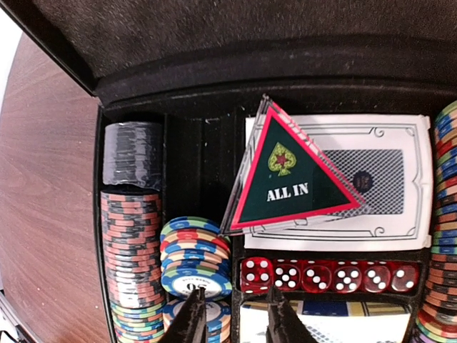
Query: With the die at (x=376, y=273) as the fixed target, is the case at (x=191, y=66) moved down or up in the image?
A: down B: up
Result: A
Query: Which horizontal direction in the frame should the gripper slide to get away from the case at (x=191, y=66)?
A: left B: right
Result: B
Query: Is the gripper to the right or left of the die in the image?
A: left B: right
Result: A
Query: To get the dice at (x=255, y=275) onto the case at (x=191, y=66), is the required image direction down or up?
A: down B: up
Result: B
